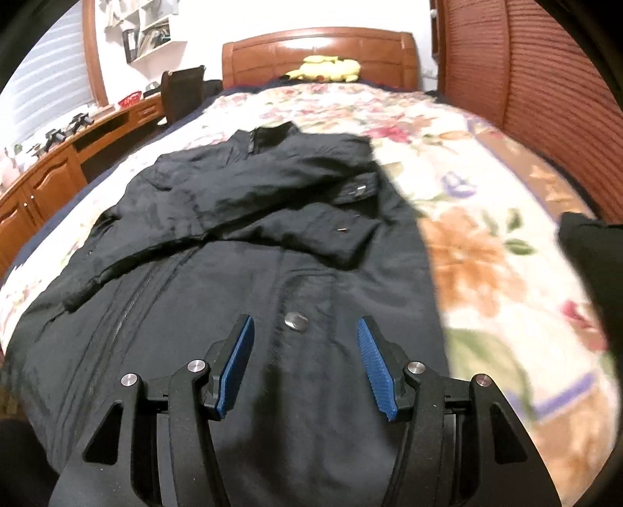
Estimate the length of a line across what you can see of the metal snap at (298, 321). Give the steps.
Real size ≈ 1.8 cm
Edge pixels: (284, 317), (307, 325)
Apparent size = sqrt((307 - 284)^2 + (325 - 317)^2) = 24 px
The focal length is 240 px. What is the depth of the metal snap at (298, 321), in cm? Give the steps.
Depth = focal length * real size / apparent size = 240 * 1.8 / 24 = 18.0 cm
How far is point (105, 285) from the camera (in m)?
0.20
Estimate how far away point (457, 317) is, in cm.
16.7
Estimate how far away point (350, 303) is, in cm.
17.6
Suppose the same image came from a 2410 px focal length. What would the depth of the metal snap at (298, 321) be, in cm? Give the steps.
Depth = focal length * real size / apparent size = 2410 * 1.8 / 24 = 180.8 cm
